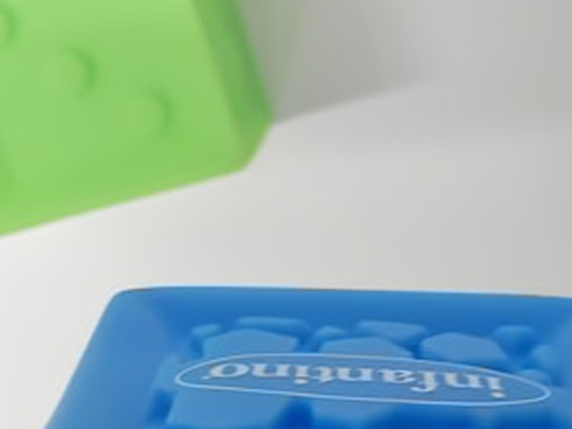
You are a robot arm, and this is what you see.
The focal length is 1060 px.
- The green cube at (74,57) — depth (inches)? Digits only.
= 8.1
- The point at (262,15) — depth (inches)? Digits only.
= 9.9
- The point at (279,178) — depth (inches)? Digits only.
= 10.3
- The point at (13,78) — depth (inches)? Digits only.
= 8.2
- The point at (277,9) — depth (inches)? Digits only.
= 9.9
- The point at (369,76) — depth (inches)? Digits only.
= 9.9
